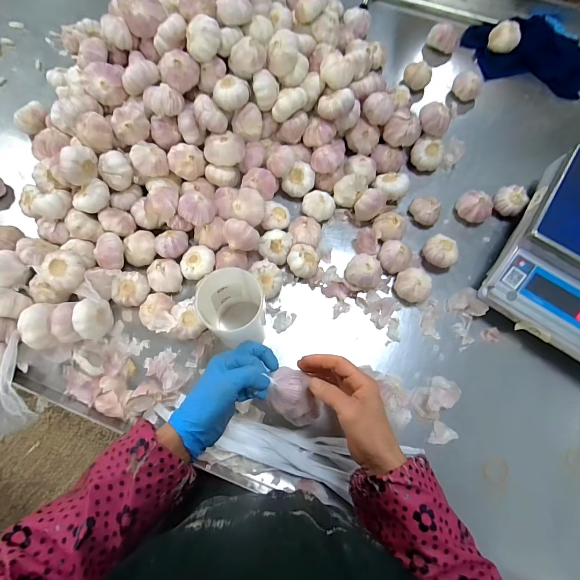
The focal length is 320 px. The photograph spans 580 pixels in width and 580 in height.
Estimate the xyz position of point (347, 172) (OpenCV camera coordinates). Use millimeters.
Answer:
(106, -219, 600)

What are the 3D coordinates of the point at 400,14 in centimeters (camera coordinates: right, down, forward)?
(26.2, -65.0, 76.4)

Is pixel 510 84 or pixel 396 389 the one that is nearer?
pixel 396 389

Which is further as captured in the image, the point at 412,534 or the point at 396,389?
the point at 396,389

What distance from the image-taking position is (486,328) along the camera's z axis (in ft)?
1.769

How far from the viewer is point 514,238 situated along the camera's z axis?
0.524 meters

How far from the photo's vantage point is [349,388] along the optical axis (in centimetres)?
39.2

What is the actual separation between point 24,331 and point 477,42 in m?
1.054

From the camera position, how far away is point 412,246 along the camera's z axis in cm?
58.8

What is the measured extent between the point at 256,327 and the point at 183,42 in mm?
491

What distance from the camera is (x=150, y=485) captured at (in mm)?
316

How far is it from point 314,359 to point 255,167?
349 mm

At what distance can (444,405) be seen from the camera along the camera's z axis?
496 millimetres

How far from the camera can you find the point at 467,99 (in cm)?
68.0

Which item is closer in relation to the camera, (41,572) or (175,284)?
(41,572)

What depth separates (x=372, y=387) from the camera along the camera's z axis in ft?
1.232

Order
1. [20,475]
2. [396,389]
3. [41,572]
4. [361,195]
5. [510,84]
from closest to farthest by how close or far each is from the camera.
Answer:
[41,572]
[396,389]
[361,195]
[510,84]
[20,475]

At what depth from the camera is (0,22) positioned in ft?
2.412

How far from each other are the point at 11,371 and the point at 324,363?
45.6 cm

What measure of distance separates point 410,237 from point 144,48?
1.911 feet

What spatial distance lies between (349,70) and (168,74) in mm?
307

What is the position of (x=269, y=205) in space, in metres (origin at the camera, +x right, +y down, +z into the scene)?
(-0.035, -0.146, 0.557)

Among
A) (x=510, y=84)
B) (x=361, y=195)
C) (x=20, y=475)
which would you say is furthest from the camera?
(x=20, y=475)
